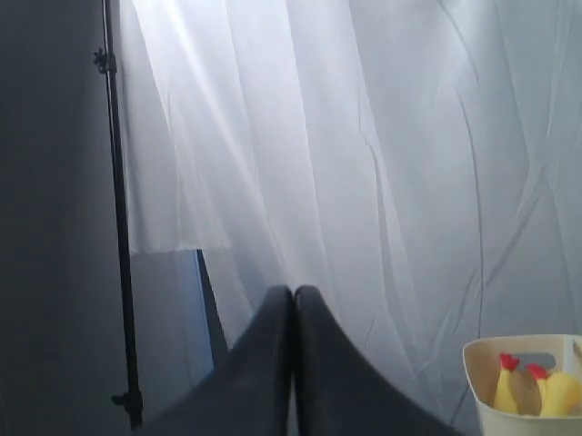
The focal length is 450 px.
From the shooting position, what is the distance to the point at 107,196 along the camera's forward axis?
109.7 cm

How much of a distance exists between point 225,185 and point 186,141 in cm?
13.0

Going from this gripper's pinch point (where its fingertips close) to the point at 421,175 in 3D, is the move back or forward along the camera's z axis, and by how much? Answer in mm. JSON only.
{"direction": "forward", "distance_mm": 686}

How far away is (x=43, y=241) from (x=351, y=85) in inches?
34.14

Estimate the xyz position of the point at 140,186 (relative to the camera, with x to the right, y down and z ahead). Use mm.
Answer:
(-317, -22, 951)

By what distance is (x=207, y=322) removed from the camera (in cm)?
103.6

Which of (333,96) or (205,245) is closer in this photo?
(333,96)

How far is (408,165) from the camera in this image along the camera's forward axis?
0.810 meters

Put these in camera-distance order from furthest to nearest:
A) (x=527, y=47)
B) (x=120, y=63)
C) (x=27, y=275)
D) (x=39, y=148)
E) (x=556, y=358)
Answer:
(x=27, y=275) > (x=39, y=148) > (x=120, y=63) > (x=527, y=47) > (x=556, y=358)

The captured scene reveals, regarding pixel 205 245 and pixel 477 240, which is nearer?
pixel 477 240

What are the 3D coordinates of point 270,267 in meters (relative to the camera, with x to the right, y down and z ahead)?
(-0.040, 0.145, 0.917)

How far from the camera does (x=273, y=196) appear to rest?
89.3cm

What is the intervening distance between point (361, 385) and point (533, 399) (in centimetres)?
68.4

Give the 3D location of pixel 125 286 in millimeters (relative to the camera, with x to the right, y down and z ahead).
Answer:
(-320, 174, 873)

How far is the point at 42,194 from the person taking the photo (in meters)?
1.115

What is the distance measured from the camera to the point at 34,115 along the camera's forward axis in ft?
3.461

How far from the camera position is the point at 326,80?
32.80 inches

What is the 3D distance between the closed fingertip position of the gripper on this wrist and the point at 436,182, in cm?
73.1

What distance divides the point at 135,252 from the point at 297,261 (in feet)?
1.148

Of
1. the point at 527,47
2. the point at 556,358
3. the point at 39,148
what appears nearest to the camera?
the point at 556,358

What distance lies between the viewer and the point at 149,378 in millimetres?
1118

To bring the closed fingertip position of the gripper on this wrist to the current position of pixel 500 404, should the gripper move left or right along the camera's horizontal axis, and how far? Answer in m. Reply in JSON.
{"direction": "right", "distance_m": 0.273}

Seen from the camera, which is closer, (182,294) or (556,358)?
(556,358)

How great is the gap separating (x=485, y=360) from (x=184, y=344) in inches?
27.66

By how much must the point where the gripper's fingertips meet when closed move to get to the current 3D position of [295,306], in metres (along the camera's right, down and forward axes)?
(-0.001, -0.007, -0.018)

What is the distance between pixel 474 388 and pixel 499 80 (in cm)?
52.0

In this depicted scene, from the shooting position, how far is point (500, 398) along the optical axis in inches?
23.76
